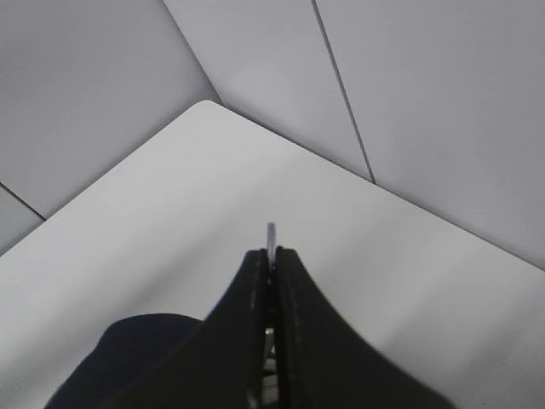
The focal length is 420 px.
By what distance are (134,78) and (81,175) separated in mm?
179

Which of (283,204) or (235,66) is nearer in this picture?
(283,204)

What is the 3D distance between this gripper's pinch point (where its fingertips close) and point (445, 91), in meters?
0.210

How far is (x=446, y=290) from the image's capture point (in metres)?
0.338

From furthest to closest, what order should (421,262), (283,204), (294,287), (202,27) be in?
(202,27), (283,204), (421,262), (294,287)

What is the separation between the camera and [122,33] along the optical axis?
0.640 meters

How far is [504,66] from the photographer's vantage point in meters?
0.225

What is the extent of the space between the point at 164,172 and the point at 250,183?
174mm

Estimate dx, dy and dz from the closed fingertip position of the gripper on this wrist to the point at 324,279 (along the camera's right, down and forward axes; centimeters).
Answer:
(4.9, 5.9, 27.3)

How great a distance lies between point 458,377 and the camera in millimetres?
294

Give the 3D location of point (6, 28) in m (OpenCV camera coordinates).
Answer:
(-0.352, -0.211, 0.553)

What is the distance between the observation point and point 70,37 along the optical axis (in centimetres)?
60.1

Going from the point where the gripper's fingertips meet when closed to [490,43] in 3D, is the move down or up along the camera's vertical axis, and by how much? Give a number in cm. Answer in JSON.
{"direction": "up", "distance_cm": 10.2}

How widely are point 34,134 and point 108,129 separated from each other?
0.348ft

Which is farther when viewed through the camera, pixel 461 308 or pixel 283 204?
pixel 283 204

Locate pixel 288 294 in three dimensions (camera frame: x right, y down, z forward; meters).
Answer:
(0.003, 0.023, 0.091)

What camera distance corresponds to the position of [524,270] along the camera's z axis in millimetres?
322

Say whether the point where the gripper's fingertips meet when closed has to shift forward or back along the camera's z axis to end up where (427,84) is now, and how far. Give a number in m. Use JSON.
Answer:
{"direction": "forward", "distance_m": 0.163}

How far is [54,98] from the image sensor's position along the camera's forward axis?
2.033 feet

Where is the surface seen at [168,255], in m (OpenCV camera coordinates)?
(-0.129, 0.080, 0.509)

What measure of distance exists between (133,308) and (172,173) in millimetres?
222

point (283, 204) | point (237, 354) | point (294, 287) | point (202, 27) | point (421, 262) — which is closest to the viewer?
point (237, 354)

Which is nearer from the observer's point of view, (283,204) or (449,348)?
(449,348)

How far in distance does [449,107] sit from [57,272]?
0.539 metres

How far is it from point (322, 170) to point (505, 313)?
0.245 meters

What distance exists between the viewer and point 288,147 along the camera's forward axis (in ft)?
1.812

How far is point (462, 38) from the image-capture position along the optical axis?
0.771 feet
